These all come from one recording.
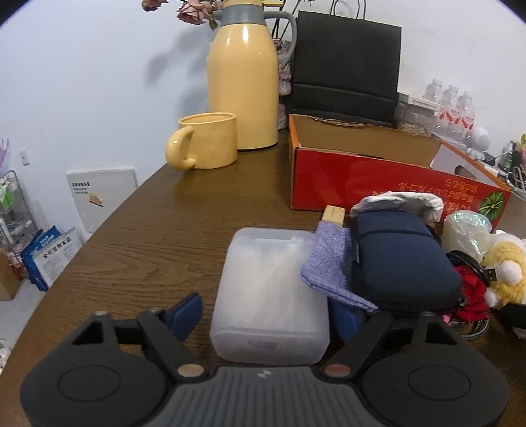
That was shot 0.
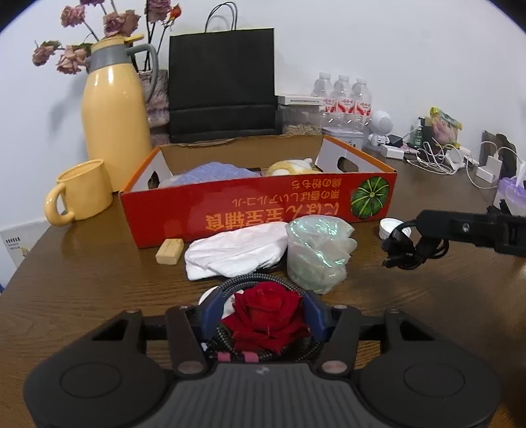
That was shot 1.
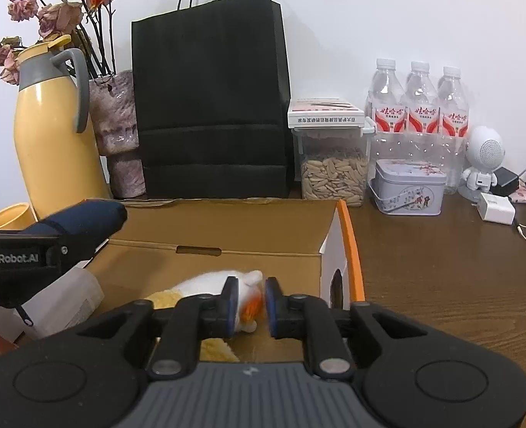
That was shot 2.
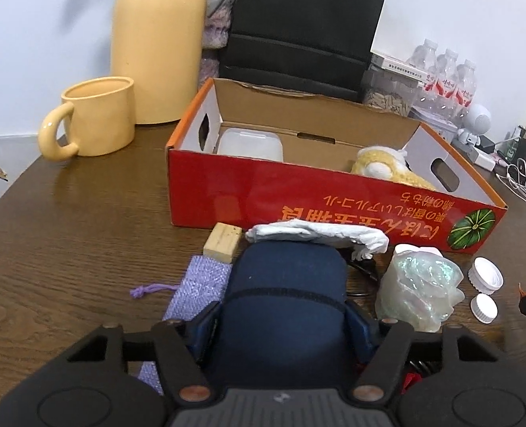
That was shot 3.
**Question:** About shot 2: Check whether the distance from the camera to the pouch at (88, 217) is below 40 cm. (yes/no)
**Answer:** Yes

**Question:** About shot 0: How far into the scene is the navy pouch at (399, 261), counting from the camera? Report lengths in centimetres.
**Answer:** 13.3

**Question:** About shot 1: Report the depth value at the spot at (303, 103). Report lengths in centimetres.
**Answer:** 49.7

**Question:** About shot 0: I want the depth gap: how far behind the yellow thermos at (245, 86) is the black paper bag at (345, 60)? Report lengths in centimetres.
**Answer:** 8.4

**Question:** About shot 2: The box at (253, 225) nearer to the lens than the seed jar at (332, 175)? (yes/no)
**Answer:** Yes

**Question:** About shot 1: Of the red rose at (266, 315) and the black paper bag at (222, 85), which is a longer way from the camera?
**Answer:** black paper bag

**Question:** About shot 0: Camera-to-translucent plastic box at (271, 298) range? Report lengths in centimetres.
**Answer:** 12.6

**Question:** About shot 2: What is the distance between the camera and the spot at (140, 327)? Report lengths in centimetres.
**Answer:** 7.3

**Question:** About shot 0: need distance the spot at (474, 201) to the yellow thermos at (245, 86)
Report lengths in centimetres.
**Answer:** 40.3

